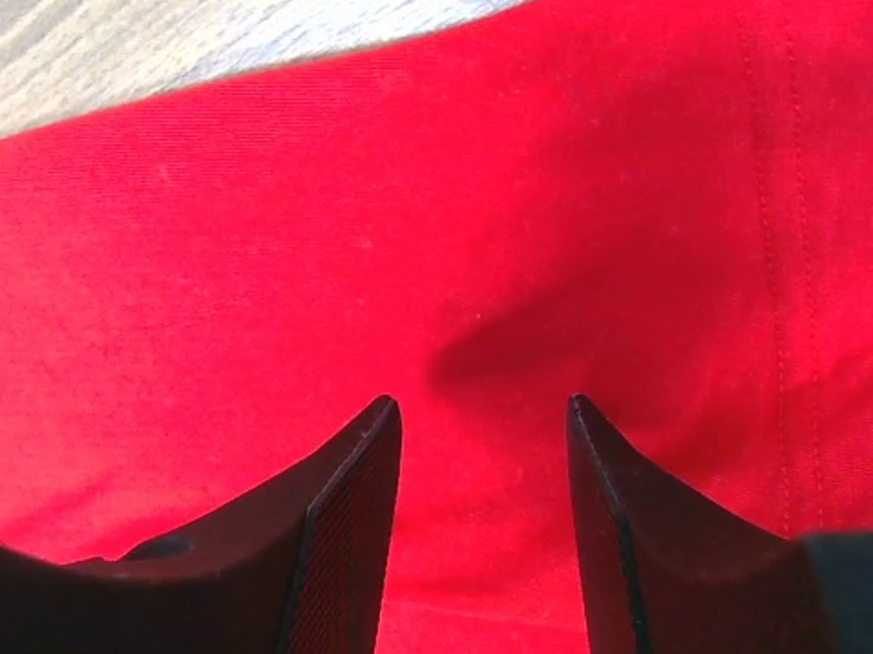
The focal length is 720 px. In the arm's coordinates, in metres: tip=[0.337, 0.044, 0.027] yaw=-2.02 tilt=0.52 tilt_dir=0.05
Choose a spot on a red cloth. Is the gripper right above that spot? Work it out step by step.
Red cloth: at (603, 190)
Where the gripper would land: (491, 393)
Gap right in the picture ≈ 0.023 m
Gap up in the picture ≈ 0.045 m
Picture right, in the arm's axes = (cos(yaw), sin(yaw)) = (cos(-2.02), sin(-2.02)) = (-0.434, -0.901)
Picture up, in the arm's axes = (-sin(yaw), cos(yaw)) = (0.901, -0.434)
Move = gap right * picture right + gap up * picture up = 0.023 * (-0.434, -0.901) + 0.045 * (0.901, -0.434) = (0.031, -0.040) m
Target = tip + move = (0.337, 0.044) + (0.031, -0.040) = (0.368, 0.004) m
Distance to move = sqrt(0.031^2 + (-0.040)^2) = 0.051 m
Lined up (within 0.02 m)? 0.051 >= 0.02, so no
